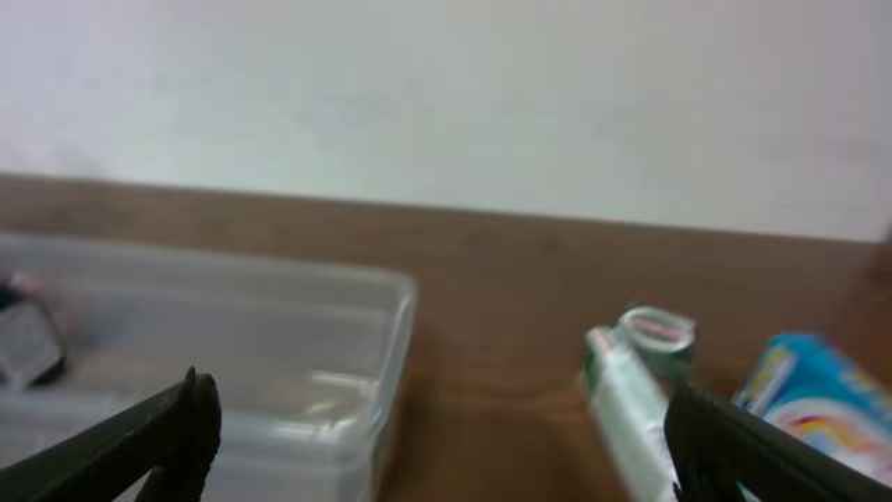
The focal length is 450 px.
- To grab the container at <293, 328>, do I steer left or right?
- Left, judging by the image.
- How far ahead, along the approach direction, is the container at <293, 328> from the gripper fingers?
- Looks like 20.7 centimetres.
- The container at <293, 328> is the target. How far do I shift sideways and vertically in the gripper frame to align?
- Move 11.1 centimetres to the left and 12.1 centimetres down.
